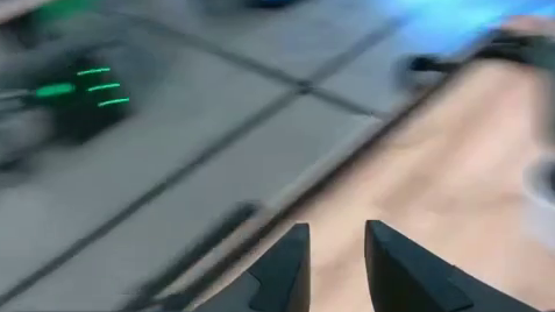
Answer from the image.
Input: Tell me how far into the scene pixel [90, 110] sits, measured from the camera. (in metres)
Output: Approximately 2.670 m.
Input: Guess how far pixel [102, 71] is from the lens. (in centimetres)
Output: It's 265.5 cm away.
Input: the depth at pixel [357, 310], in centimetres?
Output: The depth is 41.9 cm.
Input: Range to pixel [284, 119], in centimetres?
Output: 227.6 cm.
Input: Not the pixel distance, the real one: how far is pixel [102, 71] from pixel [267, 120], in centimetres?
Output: It's about 122.7 cm.
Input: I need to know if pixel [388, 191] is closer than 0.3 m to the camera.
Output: No.
